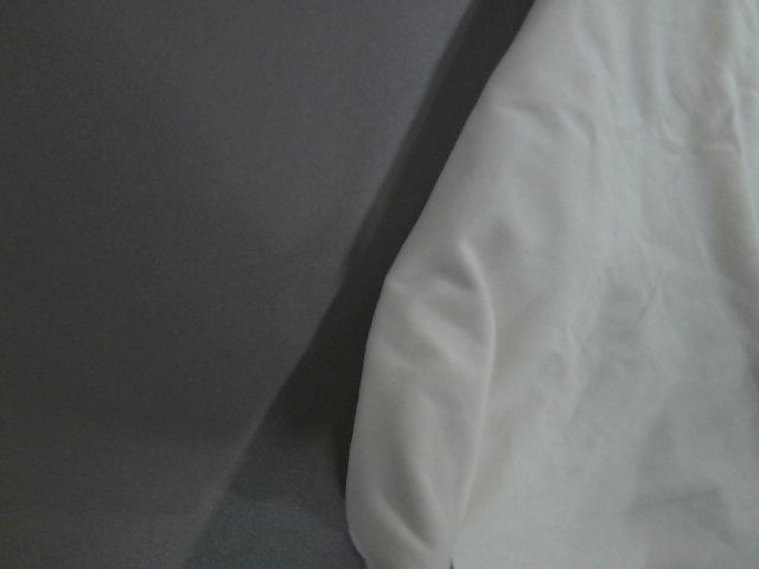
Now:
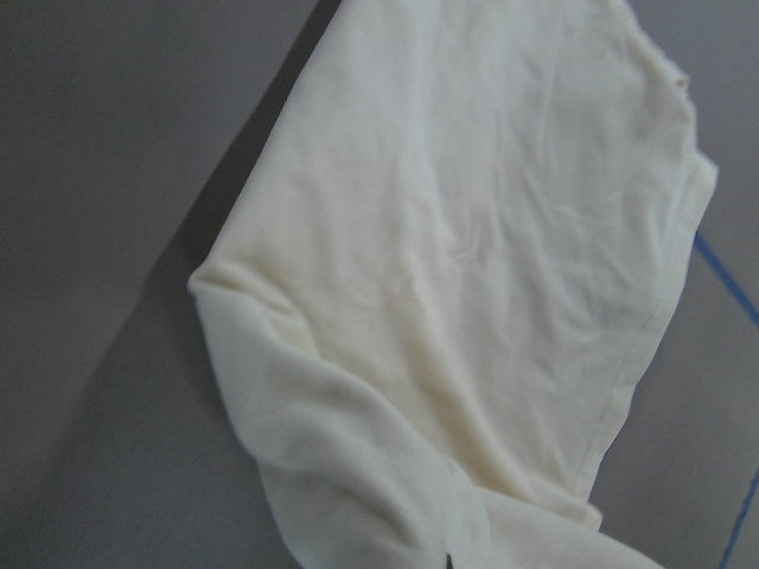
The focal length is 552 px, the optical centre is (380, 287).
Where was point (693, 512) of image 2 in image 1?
out of view
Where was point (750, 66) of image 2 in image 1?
out of view
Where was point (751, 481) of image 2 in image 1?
out of view
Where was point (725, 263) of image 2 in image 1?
out of view
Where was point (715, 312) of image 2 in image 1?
out of view
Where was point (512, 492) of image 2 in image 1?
out of view
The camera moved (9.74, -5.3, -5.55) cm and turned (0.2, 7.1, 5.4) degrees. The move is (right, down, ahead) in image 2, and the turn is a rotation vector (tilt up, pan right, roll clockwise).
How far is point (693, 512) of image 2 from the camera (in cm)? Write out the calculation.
In image 1: out of view, so can't triangulate
Estimated depth ≈ 46.9 cm
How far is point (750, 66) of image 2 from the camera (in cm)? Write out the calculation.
In image 1: out of view, so can't triangulate
Estimated depth ≈ 48.0 cm
